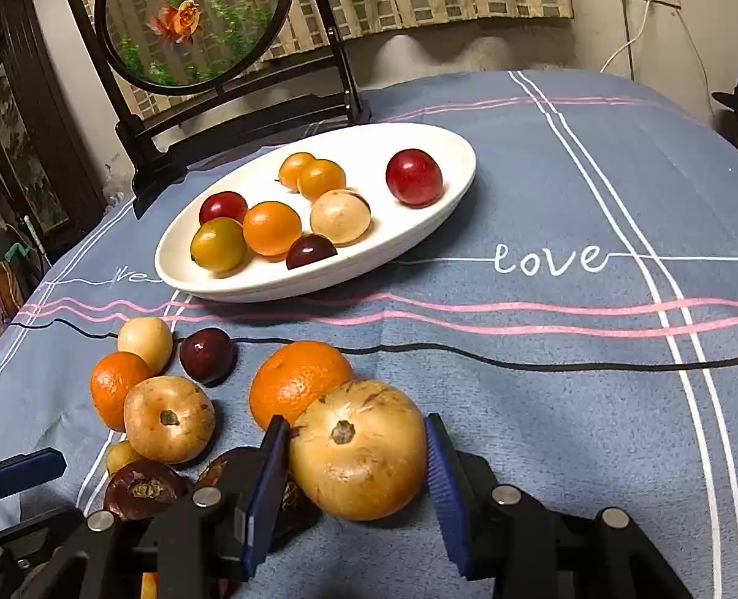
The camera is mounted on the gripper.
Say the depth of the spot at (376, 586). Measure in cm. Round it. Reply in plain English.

Measured from the camera, the spot at (376, 586) is 10 cm away.

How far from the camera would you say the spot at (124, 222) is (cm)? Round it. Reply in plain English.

The depth of the spot at (124, 222) is 47 cm.

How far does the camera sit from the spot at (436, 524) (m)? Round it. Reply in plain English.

The depth of the spot at (436, 524) is 0.11 m.

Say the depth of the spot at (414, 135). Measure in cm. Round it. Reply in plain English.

Measured from the camera, the spot at (414, 135) is 31 cm away.

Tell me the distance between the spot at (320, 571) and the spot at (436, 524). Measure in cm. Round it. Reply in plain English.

The spot at (436, 524) lies at a distance from the spot at (320, 571) of about 5 cm.

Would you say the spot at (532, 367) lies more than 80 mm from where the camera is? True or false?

true

